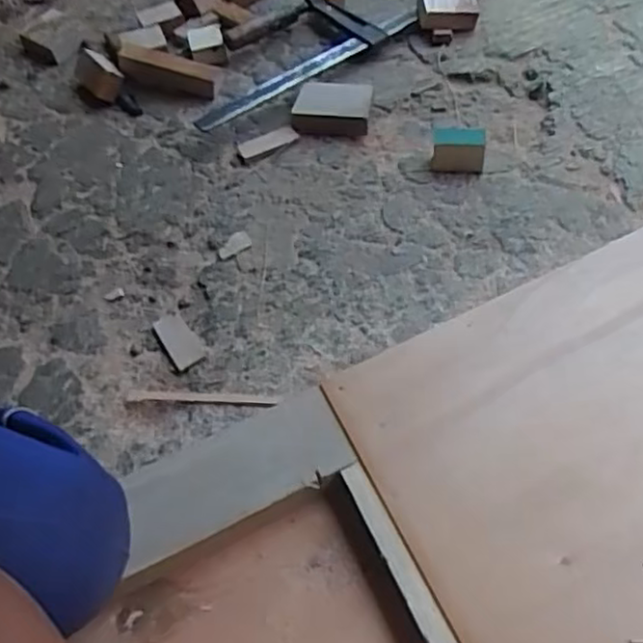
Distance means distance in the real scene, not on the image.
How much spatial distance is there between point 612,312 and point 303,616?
32.5 cm

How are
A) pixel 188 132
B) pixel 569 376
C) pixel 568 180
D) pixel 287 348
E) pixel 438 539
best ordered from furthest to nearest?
1. pixel 188 132
2. pixel 568 180
3. pixel 287 348
4. pixel 569 376
5. pixel 438 539

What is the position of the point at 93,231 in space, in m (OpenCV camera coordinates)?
(-0.262, -0.105, 0.809)

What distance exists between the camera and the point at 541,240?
717 millimetres

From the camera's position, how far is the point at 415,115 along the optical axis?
0.884m

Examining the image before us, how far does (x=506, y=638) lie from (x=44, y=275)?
60.7 centimetres

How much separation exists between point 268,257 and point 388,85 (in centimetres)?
33.0

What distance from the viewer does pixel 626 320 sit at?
526 millimetres

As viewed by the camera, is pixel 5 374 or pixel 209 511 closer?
pixel 209 511

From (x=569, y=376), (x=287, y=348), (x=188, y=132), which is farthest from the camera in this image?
(x=188, y=132)

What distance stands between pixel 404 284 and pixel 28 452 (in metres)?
0.401

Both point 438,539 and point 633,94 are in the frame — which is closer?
point 438,539

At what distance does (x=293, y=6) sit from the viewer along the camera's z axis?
1.019m

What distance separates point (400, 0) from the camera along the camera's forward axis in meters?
1.038

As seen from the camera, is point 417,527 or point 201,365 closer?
point 417,527

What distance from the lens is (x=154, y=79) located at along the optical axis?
36.98 inches

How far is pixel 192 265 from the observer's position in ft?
2.527

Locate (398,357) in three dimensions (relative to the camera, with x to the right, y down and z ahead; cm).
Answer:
(6.1, 2.8, 53.5)

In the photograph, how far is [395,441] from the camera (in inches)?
19.56

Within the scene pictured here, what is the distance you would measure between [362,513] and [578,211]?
0.443 metres

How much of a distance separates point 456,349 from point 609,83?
52.3 centimetres

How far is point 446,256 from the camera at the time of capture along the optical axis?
0.724m

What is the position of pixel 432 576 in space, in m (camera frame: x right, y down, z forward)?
(0.072, 0.164, 0.445)
